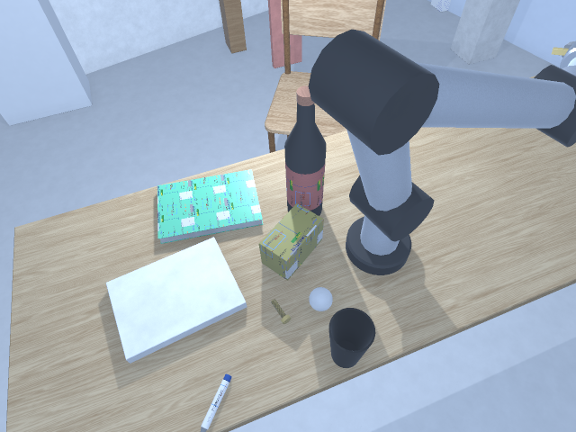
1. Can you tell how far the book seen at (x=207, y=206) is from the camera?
about 84.8 cm
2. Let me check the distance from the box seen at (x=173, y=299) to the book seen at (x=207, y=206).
about 21.9 cm
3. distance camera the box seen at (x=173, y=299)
about 71.9 cm
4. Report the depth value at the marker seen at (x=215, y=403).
about 62.0 cm
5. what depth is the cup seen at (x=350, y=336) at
about 66.5 cm
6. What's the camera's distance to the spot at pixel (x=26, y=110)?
about 236.3 cm
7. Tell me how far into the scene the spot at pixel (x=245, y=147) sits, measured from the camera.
about 223.2 cm
